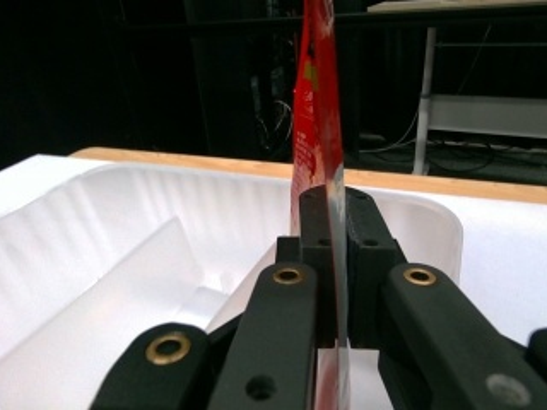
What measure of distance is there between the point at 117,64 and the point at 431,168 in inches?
55.63

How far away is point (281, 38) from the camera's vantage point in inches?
72.15

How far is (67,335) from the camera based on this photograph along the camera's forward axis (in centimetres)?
18.6

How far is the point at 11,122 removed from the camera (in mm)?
1083

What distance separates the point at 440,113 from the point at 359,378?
4.961ft

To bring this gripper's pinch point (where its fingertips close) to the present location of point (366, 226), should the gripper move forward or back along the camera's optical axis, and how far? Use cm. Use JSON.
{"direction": "back", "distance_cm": 2.4}

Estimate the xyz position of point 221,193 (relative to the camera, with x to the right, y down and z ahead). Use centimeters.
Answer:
(-3.1, -0.7, 23.1)

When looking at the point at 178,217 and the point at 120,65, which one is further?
the point at 120,65

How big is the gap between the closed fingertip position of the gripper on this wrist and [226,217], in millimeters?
135

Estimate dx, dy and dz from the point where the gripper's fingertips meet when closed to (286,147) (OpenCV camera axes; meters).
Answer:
(0.052, -0.298, 1.783)

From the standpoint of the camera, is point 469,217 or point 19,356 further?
point 469,217

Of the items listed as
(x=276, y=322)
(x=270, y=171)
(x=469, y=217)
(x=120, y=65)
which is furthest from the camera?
(x=120, y=65)

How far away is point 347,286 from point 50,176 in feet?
1.700

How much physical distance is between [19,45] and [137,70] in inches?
13.91

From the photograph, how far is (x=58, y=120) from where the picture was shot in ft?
3.917

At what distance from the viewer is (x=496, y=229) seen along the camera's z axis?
11.13 inches

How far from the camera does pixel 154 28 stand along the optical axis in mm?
1220

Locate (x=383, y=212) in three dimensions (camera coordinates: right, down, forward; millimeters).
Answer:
(56, 4, 184)

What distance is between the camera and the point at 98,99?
1274 mm

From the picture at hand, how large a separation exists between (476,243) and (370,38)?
5.227 feet

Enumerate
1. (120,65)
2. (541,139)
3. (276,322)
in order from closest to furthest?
(276,322) < (120,65) < (541,139)

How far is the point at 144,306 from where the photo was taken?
229 millimetres

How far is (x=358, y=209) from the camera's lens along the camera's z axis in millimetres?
96

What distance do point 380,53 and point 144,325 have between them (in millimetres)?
1721

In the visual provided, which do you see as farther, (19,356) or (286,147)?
(286,147)

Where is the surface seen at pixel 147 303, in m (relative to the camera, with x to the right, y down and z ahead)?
(-0.076, 0.060, 0.232)

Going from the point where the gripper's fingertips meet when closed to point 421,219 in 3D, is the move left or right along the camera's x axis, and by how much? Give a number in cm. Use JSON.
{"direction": "right", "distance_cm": 5.3}
